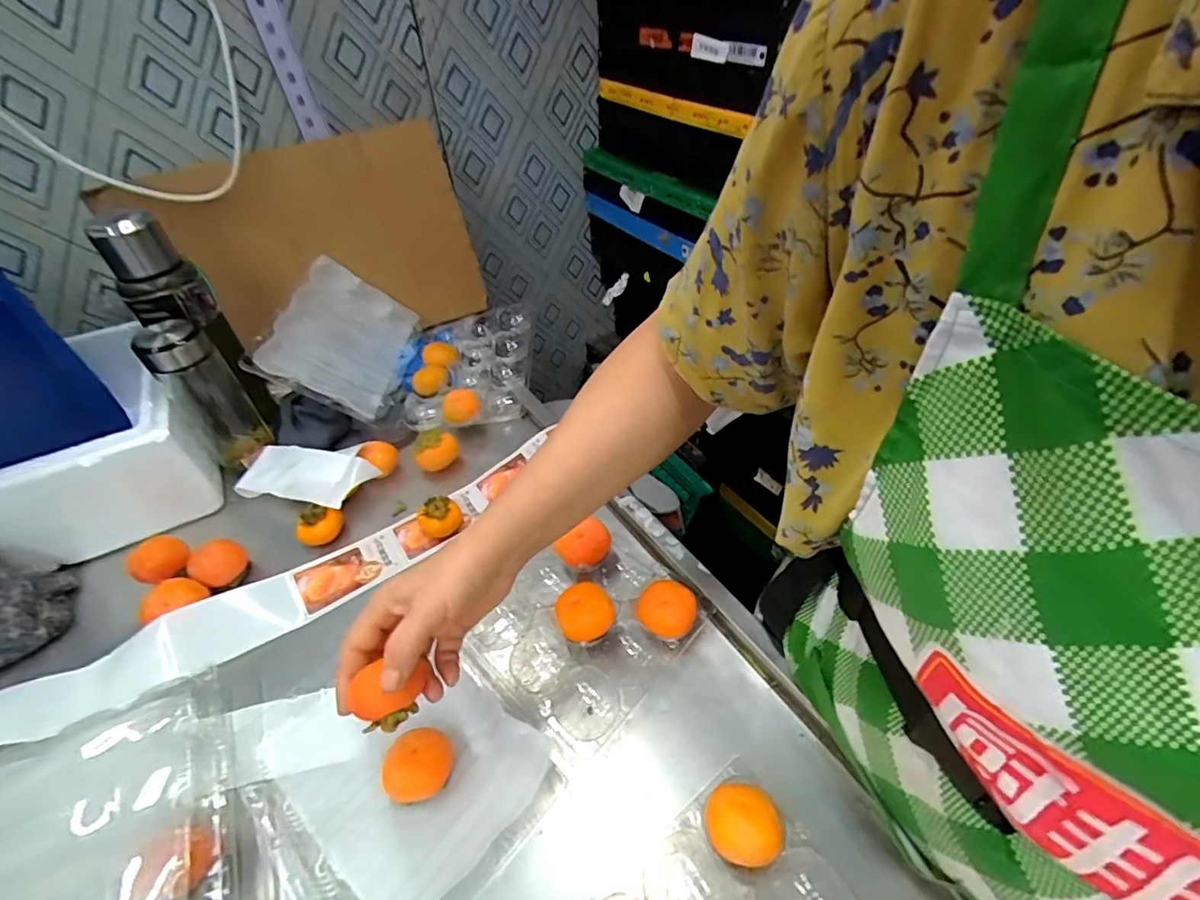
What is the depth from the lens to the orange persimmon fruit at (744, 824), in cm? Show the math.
Edge pixels: (745, 781), (745, 869)
Real size parallel to the image plane ≈ 6.0 cm
Apparent size = 869 - 781 = 88 px
Focal length ≈ 530 px
Distance from the camera = focal length · real size / apparent size = 530 · 6.0 / 88 = 36.1 cm
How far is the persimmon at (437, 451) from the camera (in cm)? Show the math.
Edge pixels: (414, 451), (460, 451)
Real size parallel to the image plane ≈ 5.7 cm
Apparent size = 460 - 414 = 46 px
Distance from the camera = focal length · real size / apparent size = 530 · 5.7 / 46 = 65.7 cm
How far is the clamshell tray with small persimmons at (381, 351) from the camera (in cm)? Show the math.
Edge pixels: (274, 320), (527, 385)
Real size parallel to the image plane ≈ 34.9 cm
Apparent size = √((527 - 274)² + (385 - 320)²) = 261 px
Distance from the camera = focal length · real size / apparent size = 530 · 34.9 / 261 = 70.9 cm
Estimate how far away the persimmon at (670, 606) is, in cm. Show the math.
Edge pixels: (635, 609), (698, 609)
Real size parallel to the image plane ≈ 5.6 cm
Apparent size = 698 - 635 = 63 px
Distance from the camera = focal length · real size / apparent size = 530 · 5.6 / 63 = 47.1 cm
